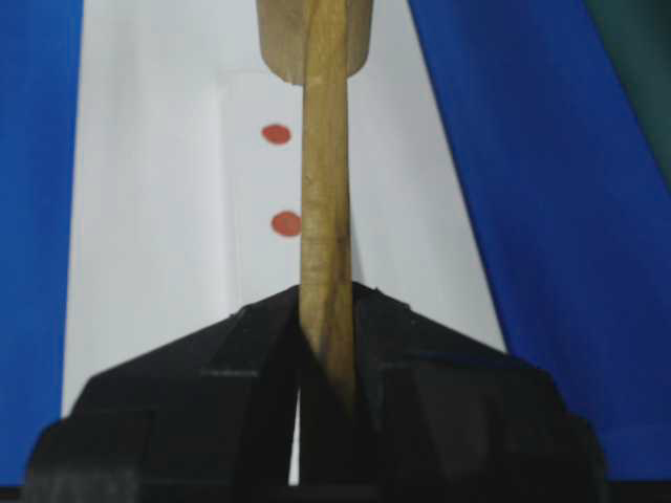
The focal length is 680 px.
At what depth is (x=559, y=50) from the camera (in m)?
0.504

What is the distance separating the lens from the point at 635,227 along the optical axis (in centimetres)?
44.0

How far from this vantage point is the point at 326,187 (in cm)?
13.6

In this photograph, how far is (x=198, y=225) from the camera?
394 millimetres

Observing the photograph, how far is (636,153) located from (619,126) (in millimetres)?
24

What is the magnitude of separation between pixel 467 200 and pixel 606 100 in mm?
148

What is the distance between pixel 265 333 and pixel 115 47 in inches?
15.07

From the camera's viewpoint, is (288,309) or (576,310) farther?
(576,310)

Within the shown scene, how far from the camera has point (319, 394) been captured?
4.89 inches

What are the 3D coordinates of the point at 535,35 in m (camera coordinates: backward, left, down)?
(-0.506, -0.152, -0.169)

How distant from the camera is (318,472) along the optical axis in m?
0.122

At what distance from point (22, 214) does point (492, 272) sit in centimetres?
26.9

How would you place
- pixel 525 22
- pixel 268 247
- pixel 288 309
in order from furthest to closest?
pixel 525 22 > pixel 268 247 > pixel 288 309

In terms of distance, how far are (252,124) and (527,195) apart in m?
0.183

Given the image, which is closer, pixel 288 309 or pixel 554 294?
pixel 288 309

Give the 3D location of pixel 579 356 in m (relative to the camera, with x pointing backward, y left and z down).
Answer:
(-0.386, -0.140, 0.054)

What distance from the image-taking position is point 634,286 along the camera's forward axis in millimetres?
416

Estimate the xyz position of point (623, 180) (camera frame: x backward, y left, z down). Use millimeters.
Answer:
(-458, -196, -55)

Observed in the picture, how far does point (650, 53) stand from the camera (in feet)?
1.556

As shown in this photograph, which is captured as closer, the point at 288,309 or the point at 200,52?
the point at 288,309

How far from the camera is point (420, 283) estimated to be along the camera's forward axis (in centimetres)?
39.5

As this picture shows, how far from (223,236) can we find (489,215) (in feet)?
0.542

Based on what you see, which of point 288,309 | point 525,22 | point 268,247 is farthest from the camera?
point 525,22
